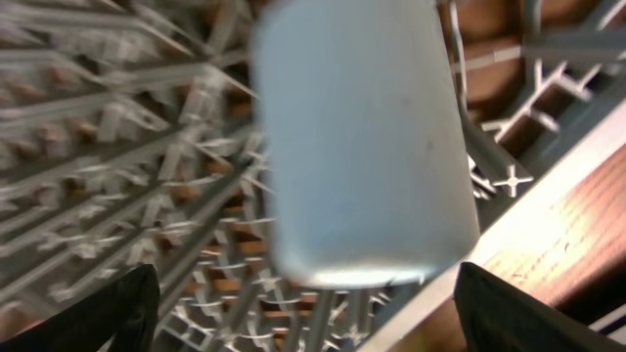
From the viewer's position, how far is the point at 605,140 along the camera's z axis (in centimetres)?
16.0

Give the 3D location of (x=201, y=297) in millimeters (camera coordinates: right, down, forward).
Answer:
(-96, 110, 281)

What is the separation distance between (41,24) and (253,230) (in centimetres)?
20.5

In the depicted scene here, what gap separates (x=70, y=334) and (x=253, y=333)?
0.785 ft

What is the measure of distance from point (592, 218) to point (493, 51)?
13.0cm

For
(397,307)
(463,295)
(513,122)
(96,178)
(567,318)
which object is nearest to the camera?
(567,318)

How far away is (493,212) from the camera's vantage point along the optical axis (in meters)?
0.192

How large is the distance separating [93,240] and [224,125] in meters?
0.184

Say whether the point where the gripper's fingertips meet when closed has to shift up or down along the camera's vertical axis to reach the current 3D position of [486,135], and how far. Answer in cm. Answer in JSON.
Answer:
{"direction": "up", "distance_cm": 5.3}

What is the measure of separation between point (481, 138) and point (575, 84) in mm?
70

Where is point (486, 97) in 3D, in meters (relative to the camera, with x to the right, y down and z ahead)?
(0.104, -0.045, 0.185)

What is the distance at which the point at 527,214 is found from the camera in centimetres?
18.4

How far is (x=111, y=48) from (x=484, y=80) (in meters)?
0.240

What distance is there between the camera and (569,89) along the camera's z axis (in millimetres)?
166

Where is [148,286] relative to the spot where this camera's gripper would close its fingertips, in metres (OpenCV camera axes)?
(-0.049, -0.001, 0.001)

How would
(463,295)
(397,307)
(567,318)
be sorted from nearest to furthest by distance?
(567,318) → (463,295) → (397,307)

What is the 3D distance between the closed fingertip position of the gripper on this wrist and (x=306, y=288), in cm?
17.4

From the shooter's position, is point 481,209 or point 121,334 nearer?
point 121,334

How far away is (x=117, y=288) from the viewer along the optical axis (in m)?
0.081

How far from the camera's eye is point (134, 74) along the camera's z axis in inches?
8.61

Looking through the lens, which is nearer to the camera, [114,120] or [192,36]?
[192,36]

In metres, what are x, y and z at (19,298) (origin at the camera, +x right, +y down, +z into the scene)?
(-0.257, 0.110, 0.278)

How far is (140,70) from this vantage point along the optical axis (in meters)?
0.217

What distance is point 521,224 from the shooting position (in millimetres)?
188

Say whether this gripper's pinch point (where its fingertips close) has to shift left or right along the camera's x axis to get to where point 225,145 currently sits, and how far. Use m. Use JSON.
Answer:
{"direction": "left", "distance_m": 0.060}

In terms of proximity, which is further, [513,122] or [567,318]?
[513,122]

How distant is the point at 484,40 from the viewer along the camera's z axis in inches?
6.90
